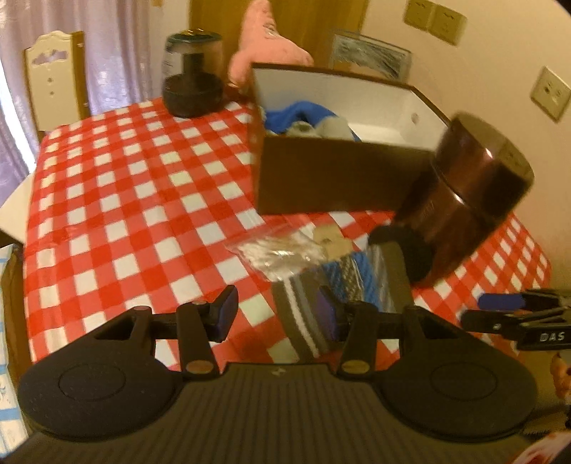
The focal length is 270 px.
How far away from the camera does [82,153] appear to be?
0.370 meters

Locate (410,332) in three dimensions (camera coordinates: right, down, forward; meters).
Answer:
(0.042, 0.034, 0.073)

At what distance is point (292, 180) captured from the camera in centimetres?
30.2

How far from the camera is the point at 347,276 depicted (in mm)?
254

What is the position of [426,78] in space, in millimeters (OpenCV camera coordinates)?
(383, -382, 533)

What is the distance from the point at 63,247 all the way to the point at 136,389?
0.322 m

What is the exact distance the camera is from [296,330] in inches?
9.60

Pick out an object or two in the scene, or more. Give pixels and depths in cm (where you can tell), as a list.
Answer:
- glass jar (192, 85)
- pink star plush (264, 53): 44.0 cm
- white chair (53, 74)
- brown box (321, 182): 30.9 cm
- dark brown lidded jar (474, 186): 18.6 cm

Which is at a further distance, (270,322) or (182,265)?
(182,265)

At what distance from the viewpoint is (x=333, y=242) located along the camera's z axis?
30.9 centimetres

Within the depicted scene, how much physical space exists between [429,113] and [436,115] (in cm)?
1.8

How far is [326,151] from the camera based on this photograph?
0.272 metres

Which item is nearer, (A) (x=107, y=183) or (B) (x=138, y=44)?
(A) (x=107, y=183)

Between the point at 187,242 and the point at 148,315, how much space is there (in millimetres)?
222

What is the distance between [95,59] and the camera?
0.876 meters

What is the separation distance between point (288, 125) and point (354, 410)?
42.3 centimetres

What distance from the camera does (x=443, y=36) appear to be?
428 millimetres

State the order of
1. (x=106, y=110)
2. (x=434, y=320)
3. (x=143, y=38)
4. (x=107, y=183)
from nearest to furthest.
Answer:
1. (x=434, y=320)
2. (x=107, y=183)
3. (x=143, y=38)
4. (x=106, y=110)
